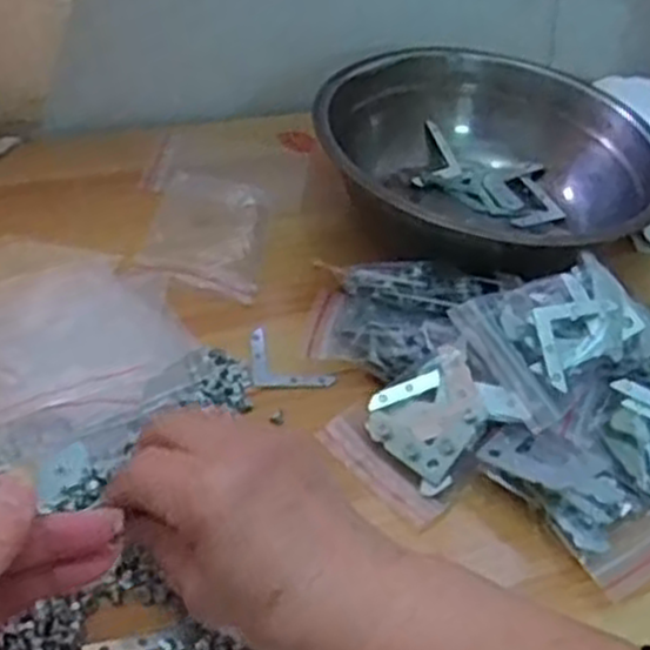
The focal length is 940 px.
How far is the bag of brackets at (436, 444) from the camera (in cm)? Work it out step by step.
Edges: (465, 352), (352, 472)
True size ≈ 7.7 cm
Apparent size = √((465 − 352)² + (472 − 352)²) = 165 px
Distance = focal length × true size / apparent size = 940 × 7.7 / 165 = 43.9 cm
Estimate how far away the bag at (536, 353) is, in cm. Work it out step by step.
Edges: (481, 379), (603, 264)
True size ≈ 8.1 cm
Apparent size = √((603 − 481)² + (379 − 264)²) = 168 px
Distance = focal length × true size / apparent size = 940 × 8.1 / 168 = 45.3 cm
